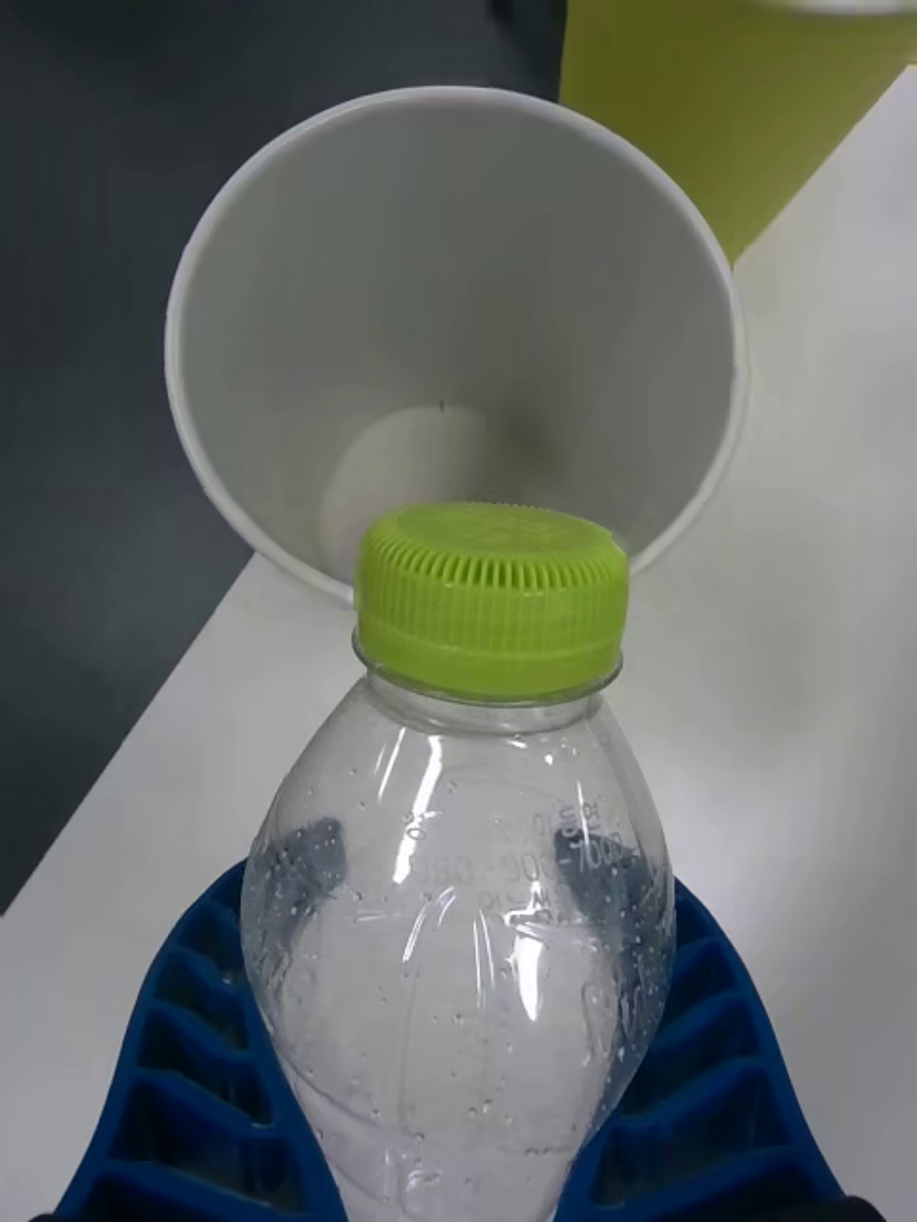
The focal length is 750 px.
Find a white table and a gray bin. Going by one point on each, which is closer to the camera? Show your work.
White table: pixel (843, 629), depth ≈ 49.5 cm
Gray bin: pixel (461, 323), depth ≈ 41.9 cm
Comparison: 41.9 < 49.5
Answer: gray bin
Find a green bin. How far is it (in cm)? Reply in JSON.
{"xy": [726, 94], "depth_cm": 34.8}
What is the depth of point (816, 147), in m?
0.40
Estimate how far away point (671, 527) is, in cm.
25.8
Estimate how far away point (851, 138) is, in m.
0.56
